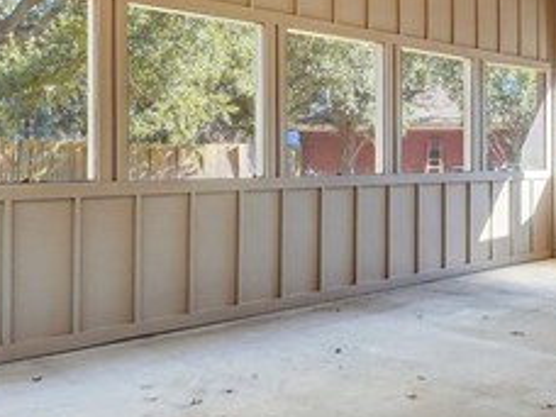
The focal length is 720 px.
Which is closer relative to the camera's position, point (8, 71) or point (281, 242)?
point (8, 71)

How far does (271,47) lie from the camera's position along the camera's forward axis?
20.8ft

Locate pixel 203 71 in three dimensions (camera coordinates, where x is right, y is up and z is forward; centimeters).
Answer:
(-62, 116, 595)

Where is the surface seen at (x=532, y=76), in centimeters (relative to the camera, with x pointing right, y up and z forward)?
(341, 178, 950)

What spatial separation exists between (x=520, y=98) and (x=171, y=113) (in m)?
5.41

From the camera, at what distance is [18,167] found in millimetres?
4952

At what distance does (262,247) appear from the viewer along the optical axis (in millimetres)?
6370

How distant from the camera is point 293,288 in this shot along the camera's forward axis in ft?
21.8

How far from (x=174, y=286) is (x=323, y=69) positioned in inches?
102

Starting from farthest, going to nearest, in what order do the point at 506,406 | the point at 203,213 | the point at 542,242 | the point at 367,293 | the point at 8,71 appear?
1. the point at 542,242
2. the point at 367,293
3. the point at 203,213
4. the point at 8,71
5. the point at 506,406

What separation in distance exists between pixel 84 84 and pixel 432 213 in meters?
4.28

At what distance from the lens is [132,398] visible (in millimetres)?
4217

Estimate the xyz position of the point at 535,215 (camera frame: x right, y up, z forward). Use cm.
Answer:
(340, -7, 955)

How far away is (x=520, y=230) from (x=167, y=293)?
17.6 ft

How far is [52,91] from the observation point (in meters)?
5.10

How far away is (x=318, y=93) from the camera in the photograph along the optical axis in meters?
6.87

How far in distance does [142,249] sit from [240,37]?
2038 millimetres

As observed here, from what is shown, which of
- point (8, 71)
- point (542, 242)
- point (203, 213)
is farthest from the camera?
point (542, 242)

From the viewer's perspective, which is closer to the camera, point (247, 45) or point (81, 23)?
point (81, 23)

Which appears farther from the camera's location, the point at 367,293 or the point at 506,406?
the point at 367,293

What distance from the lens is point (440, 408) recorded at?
4.06 meters

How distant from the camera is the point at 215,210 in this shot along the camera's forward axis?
237 inches

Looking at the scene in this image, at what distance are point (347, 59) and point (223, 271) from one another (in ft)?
8.38
